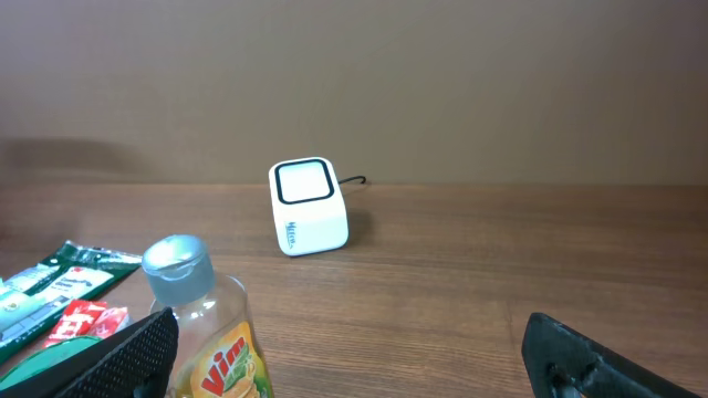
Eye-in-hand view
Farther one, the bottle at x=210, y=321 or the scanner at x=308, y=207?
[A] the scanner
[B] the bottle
[A]
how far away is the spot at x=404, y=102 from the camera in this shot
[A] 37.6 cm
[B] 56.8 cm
[B]
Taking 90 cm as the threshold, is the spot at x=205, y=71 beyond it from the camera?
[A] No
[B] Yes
[A]
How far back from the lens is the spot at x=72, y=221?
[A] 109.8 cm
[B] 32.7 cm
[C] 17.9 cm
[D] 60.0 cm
[D]
